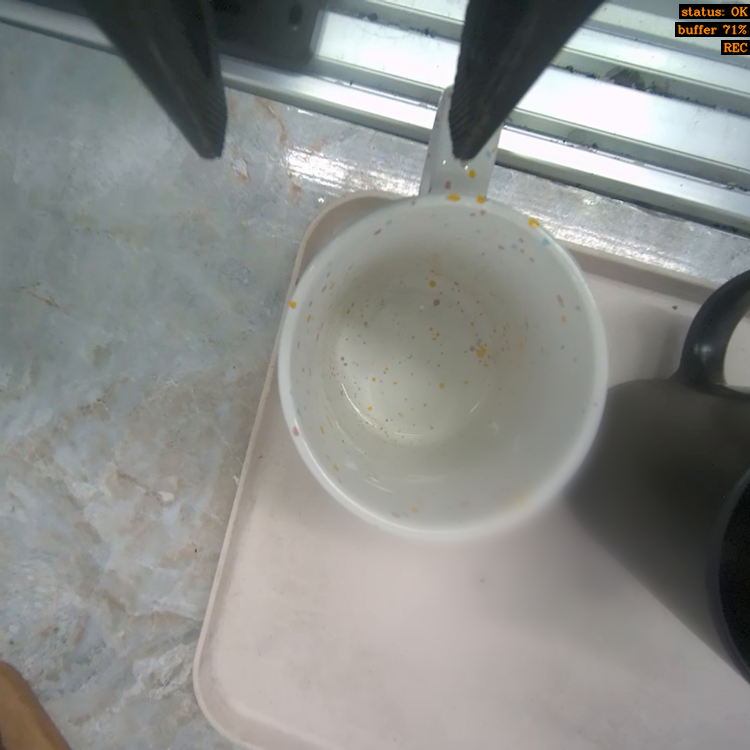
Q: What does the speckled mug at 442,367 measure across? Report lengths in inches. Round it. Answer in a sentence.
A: It's about 3 inches across.
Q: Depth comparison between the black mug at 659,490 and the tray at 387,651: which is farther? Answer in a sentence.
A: That would be the tray.
